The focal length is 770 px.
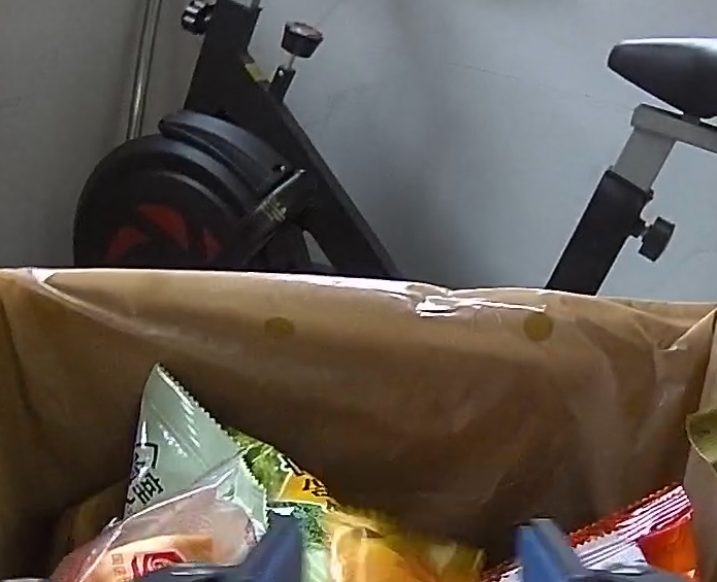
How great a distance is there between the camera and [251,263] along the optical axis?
3.395 feet

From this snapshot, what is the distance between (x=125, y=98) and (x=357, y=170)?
15.82 inches

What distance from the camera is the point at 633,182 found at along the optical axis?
0.754 m

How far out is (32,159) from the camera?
42.50 inches

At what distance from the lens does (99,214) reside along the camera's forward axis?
1.100 meters

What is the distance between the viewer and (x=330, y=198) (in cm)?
102.2

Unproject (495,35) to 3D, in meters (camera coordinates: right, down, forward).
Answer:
(0.182, -0.352, 1.015)

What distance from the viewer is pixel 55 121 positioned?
3.592 feet

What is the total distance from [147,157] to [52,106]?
0.641 ft

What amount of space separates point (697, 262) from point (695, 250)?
0.017 meters

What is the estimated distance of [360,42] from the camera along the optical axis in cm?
110.2

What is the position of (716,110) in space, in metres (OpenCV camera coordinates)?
(0.341, -0.179, 0.681)

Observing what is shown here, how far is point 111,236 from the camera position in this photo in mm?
1108

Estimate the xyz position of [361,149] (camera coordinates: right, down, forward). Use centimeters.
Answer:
(0.3, -21.2, 115.9)

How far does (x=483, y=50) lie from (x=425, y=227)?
0.278 metres

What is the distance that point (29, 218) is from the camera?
111.1 centimetres

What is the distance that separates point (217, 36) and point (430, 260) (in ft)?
1.515

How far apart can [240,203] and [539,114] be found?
1.365 ft
